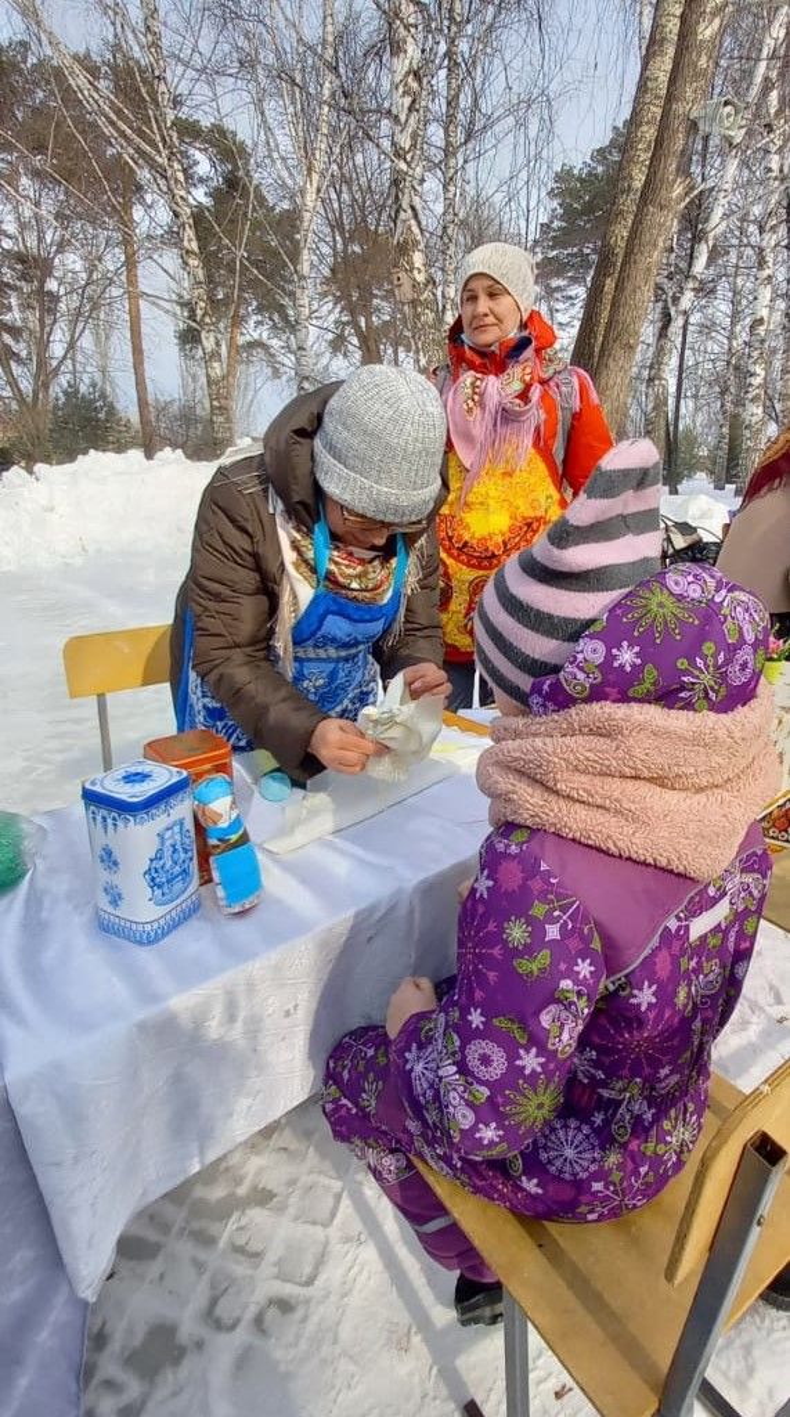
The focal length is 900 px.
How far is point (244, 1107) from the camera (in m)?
1.14
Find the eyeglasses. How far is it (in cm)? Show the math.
Location: (382, 525)
Edges: (341, 515), (424, 530)
Size in pixels = √((424 − 341)² + (530 − 515)²) = 84 px
Physical size ≈ 13.1 cm
Distance = focal length × physical size ÷ size in pixels = 900 × 13.1 ÷ 84 = 140.4 cm
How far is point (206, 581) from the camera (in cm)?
141.5
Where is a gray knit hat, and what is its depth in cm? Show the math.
Location: (382, 446)
Edges: (381, 520), (382, 364)
Size in pixels = √((382 − 381)² + (520 − 364)²) = 156 px
Physical size ≈ 21.9 cm
Distance = focal length × physical size ÷ size in pixels = 900 × 21.9 ÷ 156 = 126.3 cm
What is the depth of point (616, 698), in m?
0.83
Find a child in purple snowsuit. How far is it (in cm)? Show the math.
Location: (587, 889)
Edges: (473, 1320), (650, 450)
Size in pixels = √((650 − 473)² + (1320 − 450)²) = 888 px
Physical size ≈ 86.2 cm
Distance = focal length × physical size ÷ size in pixels = 900 × 86.2 ÷ 888 = 87.4 cm
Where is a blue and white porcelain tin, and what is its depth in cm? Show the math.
Location: (141, 848)
Edges: (137, 761), (147, 944)
Size in pixels = √((147 − 137)² + (944 − 761)²) = 183 px
Physical size ≈ 20.6 cm
Distance = focal length × physical size ÷ size in pixels = 900 × 20.6 ÷ 183 = 101.3 cm
